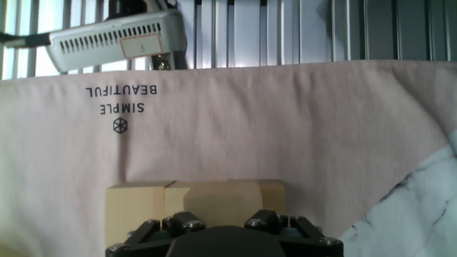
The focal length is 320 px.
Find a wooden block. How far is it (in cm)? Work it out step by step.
Position in the image: (136, 199)
Opposite edges: (105, 214), (165, 214)
Span in pixels = 165 − 105 = 60 px
True span ≈ 5.9 cm
Distance from the camera = focal length × true span ÷ span in pixels = 320 × 5.9 ÷ 60 = 31.5 cm
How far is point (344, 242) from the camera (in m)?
0.372
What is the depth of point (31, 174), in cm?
37.8
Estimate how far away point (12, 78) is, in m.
0.391
